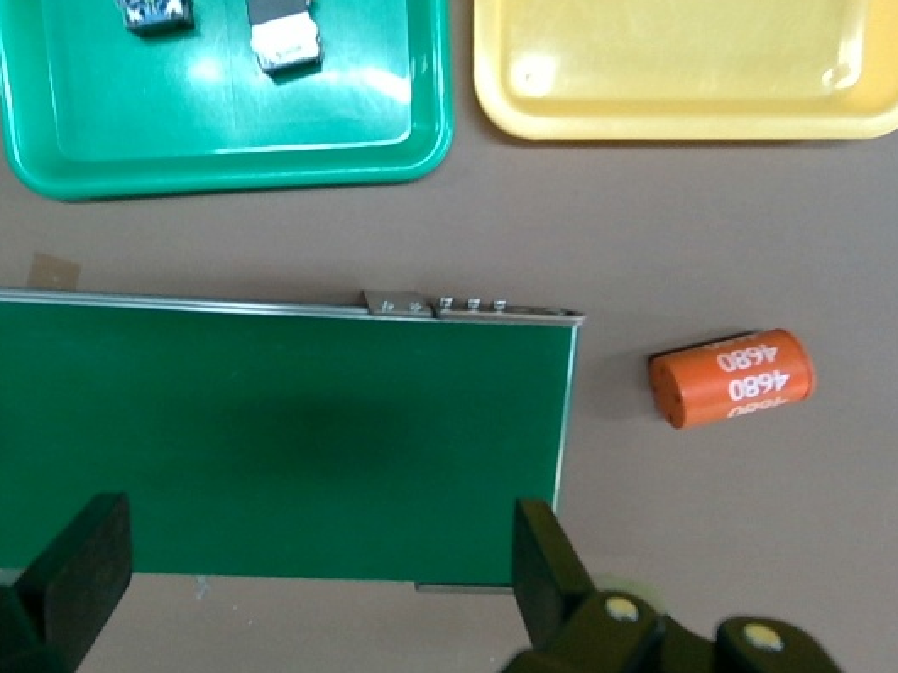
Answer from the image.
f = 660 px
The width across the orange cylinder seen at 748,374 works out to 4.5 centimetres.
